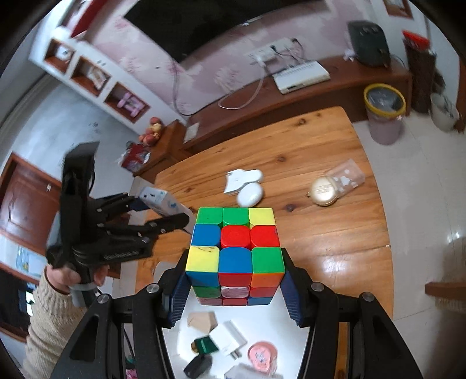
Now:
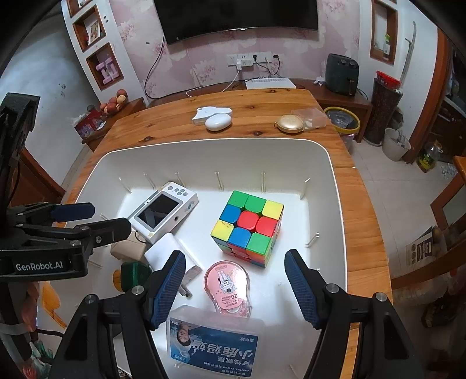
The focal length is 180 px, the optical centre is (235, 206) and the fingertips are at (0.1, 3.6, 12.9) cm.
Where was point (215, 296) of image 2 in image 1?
[253, 362]
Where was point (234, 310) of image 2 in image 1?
[264, 370]
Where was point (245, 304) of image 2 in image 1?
[272, 367]
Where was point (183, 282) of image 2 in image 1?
[235, 350]
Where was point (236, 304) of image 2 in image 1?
[266, 367]
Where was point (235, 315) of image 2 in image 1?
[264, 373]
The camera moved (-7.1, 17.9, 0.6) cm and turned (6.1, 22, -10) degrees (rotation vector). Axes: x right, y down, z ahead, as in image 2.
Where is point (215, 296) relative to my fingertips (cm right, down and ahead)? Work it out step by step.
Match in image 1: (253, 362)
Lens distortion: too large to triangulate
Depth ≈ 16.3 cm
Right of the camera ≈ -2.1 cm
Down from the camera ≈ 9.1 cm
Offset = (right, down, depth) - fingertips = (-2.1, 9.1, 16.3) - (0.1, 3.6, 12.9) = (-2.2, 5.5, 3.4) cm
Between the fingers? no
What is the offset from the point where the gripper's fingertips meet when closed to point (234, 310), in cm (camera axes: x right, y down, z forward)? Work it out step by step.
Match in image 1: (264, 370)
Lens distortion: too large to triangulate
Depth ≈ 15.4 cm
Right of the camera ≈ -0.1 cm
Down from the camera ≈ 10.1 cm
Offset = (right, down, depth) - fingertips = (-0.1, 10.1, 15.4) - (0.1, 3.6, 12.9) = (-0.2, 6.5, 2.5) cm
Between the fingers? no
